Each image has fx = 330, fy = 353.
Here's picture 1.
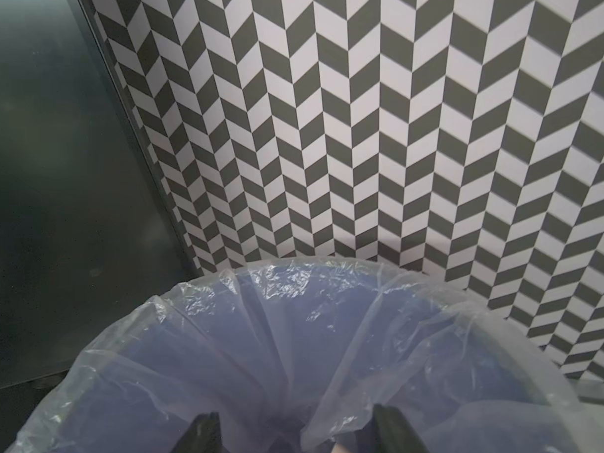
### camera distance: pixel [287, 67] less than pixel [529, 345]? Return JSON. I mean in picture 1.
{"result": false}

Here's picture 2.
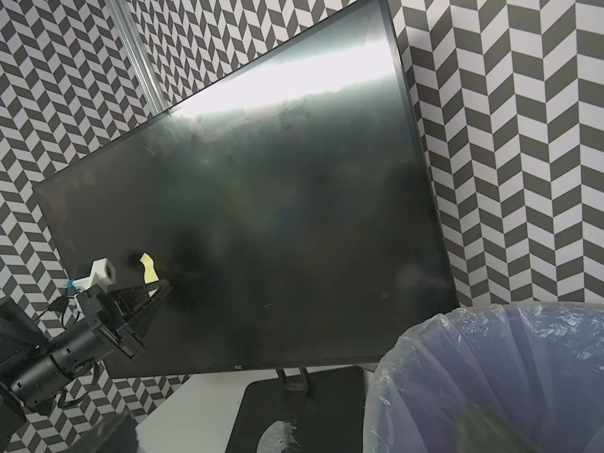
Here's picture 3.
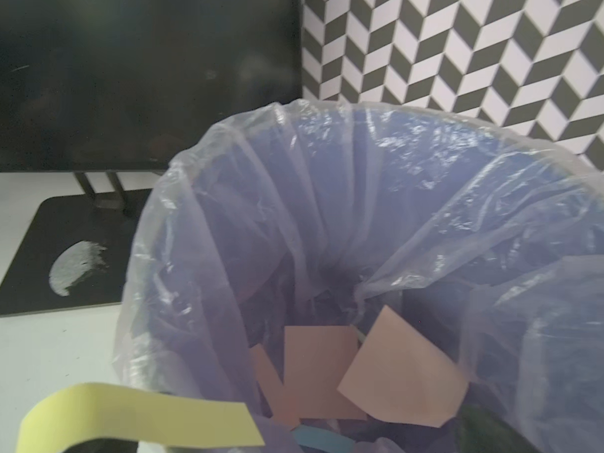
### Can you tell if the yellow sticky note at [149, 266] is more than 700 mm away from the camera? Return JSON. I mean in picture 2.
{"result": false}

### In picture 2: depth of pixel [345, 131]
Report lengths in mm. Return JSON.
{"result_mm": 338}

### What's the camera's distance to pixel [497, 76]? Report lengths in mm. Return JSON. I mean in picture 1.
{"result_mm": 277}

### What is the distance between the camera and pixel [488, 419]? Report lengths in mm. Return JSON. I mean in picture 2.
{"result_mm": 83}

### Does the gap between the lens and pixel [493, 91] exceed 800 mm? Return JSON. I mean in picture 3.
{"result": false}

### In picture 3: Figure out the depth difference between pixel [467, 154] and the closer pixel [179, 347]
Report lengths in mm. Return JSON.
{"result_mm": 96}

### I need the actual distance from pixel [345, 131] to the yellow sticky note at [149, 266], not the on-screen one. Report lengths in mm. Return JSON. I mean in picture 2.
{"result_mm": 329}

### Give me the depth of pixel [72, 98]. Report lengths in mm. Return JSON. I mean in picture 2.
{"result_mm": 644}

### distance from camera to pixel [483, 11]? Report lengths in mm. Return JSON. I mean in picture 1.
{"result_mm": 253}

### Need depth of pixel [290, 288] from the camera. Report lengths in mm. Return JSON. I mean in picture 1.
{"result_mm": 233}

